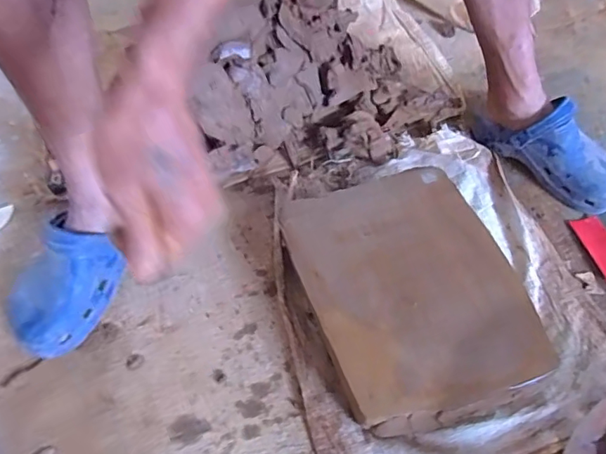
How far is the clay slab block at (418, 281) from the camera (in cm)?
65.1
